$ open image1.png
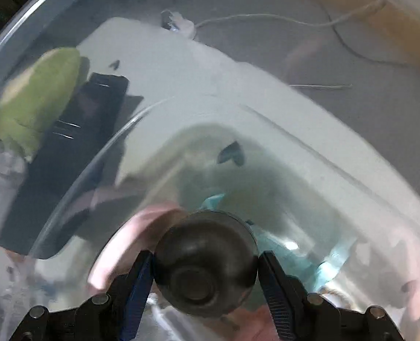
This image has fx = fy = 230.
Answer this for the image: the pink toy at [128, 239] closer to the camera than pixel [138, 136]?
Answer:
Yes.
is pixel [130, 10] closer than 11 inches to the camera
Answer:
No.
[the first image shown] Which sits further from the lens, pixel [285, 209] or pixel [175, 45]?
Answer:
Pixel [175, 45].
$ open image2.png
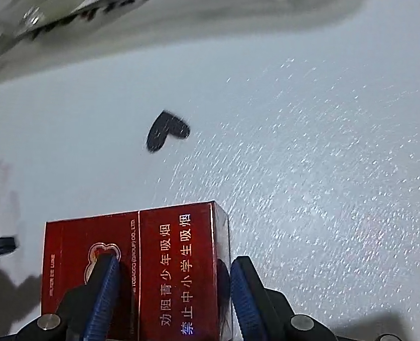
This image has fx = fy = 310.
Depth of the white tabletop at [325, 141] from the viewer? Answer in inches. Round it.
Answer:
5 inches.
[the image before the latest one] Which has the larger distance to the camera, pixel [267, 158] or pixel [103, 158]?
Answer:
Pixel [103, 158].
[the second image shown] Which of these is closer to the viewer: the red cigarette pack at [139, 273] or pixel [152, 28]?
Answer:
The red cigarette pack at [139, 273].
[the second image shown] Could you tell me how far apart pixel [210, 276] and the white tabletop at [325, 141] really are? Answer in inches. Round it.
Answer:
3 inches.
